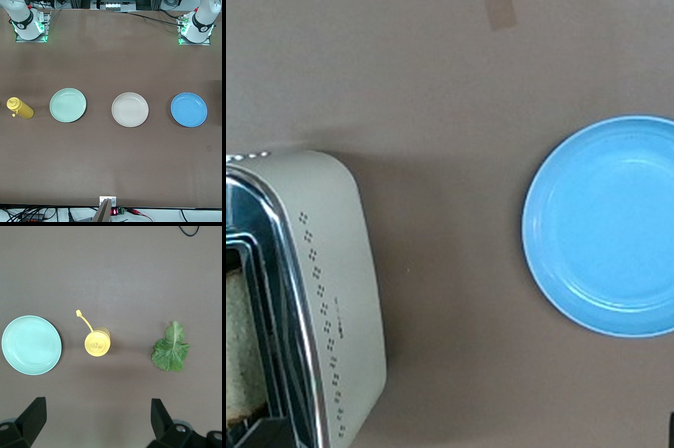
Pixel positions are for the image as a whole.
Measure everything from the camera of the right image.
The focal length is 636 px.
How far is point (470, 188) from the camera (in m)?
0.585
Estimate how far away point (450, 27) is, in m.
0.568
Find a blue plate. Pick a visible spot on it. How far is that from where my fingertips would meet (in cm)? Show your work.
Where the fingertips would meet: pixel (485, 428), depth ≈ 16.4 cm
Blue plate: pixel (635, 224), depth ≈ 57.4 cm
Ahead = object depth − fingertip depth = 57.4 − 16.4 = 41.0 cm
Right of the fingertips ≈ 11.0 cm
Down from the fingertips ≈ -2.9 cm
Distance = √(ahead² + right² + down²) = √(41.0² + 11.0² + (-2.9)²) = 42.5 cm
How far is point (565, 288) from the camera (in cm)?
57.9
